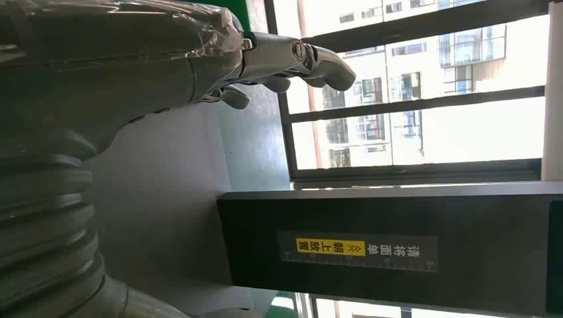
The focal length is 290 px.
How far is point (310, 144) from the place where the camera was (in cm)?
214.2

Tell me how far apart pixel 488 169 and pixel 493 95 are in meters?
0.44

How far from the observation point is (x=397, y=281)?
34.0cm

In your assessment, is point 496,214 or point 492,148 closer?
point 496,214

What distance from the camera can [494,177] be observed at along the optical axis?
1.71m

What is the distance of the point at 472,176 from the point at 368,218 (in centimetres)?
178.8

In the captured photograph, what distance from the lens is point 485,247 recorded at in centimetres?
29.9

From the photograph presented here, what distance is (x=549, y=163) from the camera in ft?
4.83

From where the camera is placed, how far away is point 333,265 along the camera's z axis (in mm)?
364

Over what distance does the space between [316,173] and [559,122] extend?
1352 mm

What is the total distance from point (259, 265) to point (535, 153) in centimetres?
194.9

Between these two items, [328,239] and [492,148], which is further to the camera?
[492,148]

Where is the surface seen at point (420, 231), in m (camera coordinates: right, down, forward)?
(0.155, 0.079, 0.319)

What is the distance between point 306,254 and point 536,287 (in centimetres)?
24.1

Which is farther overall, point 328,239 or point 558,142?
point 558,142

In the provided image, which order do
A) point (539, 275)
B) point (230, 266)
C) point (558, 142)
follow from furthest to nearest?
point (558, 142) → point (230, 266) → point (539, 275)

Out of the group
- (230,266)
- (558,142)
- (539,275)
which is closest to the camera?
(539,275)

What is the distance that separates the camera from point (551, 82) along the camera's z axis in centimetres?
141.7

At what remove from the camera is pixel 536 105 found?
5.216ft

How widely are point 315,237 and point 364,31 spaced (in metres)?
1.76

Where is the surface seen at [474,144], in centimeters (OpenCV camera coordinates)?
(118.6, -10.3, 175.2)

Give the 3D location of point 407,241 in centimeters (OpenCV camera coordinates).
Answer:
(14.4, 9.2, 32.6)

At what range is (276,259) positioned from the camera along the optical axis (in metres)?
0.39
